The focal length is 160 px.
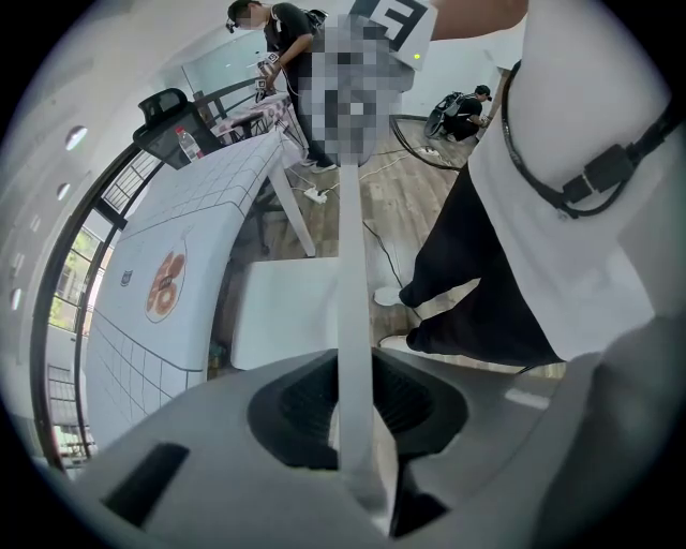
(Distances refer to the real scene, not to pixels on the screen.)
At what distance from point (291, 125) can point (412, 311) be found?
340.7 centimetres

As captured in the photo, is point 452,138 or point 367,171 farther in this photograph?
point 452,138

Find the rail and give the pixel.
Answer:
[351, 268]

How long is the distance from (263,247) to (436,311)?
1.249 meters

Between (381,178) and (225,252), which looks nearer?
(225,252)

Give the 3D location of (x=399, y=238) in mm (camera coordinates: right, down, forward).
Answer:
(374, -245, 1114)

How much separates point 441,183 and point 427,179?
145 millimetres

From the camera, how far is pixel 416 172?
144.2cm

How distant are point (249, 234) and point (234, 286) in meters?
0.468

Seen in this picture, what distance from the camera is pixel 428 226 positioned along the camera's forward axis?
3.743ft

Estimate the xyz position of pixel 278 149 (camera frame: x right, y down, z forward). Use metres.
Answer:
(-0.229, -0.412, 0.440)

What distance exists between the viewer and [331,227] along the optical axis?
47.22 inches

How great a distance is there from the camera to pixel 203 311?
199 millimetres

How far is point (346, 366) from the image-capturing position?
0.086 m

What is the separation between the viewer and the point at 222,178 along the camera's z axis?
0.326 m

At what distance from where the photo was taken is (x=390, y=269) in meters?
1.021

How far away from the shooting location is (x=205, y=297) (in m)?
0.207

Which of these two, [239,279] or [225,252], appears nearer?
[225,252]
